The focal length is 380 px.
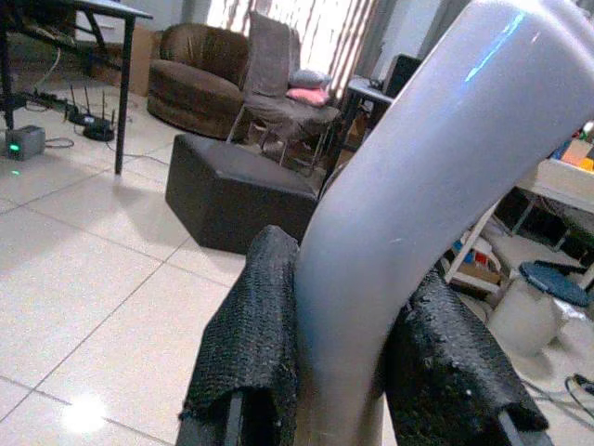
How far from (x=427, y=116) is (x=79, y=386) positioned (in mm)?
905

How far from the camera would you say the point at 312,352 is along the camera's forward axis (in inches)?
2.73

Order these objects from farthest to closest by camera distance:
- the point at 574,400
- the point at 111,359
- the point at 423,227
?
the point at 574,400 > the point at 111,359 > the point at 423,227

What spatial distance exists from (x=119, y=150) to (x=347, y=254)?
1682mm

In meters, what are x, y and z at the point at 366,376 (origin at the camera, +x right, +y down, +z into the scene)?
(0.012, 0.029, 0.069)

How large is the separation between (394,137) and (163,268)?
117.4cm

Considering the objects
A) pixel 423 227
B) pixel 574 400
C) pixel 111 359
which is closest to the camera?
pixel 423 227

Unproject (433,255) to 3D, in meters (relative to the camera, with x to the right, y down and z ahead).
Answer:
(0.023, 0.006, 0.064)

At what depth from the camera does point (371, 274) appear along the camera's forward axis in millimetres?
62

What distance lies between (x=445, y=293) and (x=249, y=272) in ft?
0.127

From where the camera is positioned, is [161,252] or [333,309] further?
[161,252]

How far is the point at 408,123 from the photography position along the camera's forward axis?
0.206 ft

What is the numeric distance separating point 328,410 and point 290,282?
0.084ft

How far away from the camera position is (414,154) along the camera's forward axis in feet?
0.199

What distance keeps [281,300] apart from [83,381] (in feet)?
2.899

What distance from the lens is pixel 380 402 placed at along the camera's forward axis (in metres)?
0.076

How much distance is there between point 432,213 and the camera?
0.199 ft

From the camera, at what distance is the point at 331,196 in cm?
7.0

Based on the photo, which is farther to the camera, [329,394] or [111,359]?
[111,359]

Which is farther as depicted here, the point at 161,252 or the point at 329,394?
the point at 161,252

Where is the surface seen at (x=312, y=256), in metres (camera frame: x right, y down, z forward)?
(0.002, 0.007, 0.068)

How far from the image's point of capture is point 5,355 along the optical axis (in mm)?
766

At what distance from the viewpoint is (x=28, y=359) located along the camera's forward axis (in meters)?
0.772
